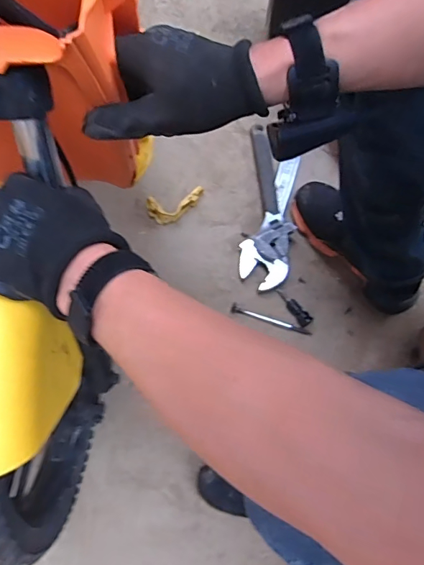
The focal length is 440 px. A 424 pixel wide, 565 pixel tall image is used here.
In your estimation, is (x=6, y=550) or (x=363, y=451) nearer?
(x=363, y=451)

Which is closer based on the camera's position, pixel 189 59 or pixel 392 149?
pixel 189 59

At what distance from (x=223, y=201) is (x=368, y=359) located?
1.246 ft

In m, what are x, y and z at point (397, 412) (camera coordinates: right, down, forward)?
(0.085, 0.059, 0.202)

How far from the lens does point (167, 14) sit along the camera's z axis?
983mm

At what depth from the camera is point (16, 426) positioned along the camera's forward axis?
0.343 meters

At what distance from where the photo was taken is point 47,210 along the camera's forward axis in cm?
31.0

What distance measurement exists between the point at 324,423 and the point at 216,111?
0.239 meters

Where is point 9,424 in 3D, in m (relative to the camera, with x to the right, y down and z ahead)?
(-0.157, 0.110, 0.342)

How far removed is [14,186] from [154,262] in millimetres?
469

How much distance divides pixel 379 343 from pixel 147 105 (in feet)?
1.910

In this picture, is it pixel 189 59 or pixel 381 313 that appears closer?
pixel 189 59

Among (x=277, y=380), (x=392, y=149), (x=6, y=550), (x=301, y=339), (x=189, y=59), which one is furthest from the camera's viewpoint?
(x=301, y=339)

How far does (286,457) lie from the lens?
0.187m

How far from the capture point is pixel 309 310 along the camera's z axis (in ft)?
2.500

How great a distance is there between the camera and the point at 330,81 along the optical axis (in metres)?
0.314

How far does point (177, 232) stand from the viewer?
0.802 meters

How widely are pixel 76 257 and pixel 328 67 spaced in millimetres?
217

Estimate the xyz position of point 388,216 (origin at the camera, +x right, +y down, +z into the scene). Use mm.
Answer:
(233, -87, 583)

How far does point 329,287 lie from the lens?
779mm

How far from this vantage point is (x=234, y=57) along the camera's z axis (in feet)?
1.039

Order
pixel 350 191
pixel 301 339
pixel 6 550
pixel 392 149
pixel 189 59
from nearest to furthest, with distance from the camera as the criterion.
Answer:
pixel 189 59 < pixel 6 550 < pixel 392 149 < pixel 350 191 < pixel 301 339

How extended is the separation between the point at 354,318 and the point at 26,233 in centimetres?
59.5
